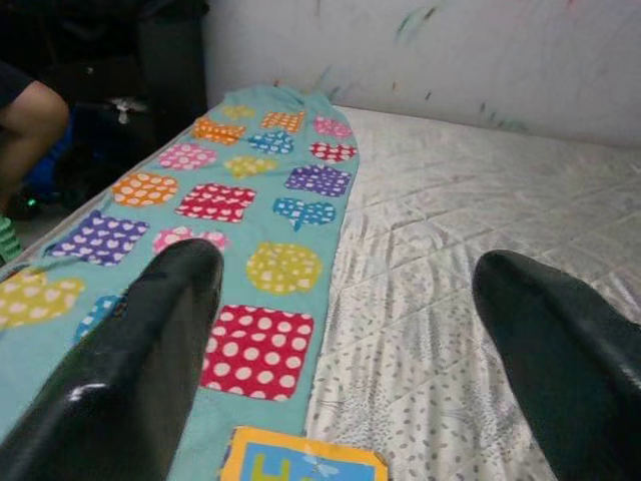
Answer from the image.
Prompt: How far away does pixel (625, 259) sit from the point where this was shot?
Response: 784 millimetres

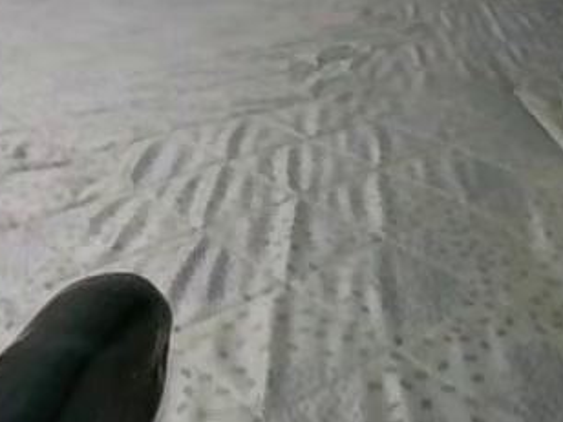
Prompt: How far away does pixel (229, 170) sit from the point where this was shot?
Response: 691 millimetres

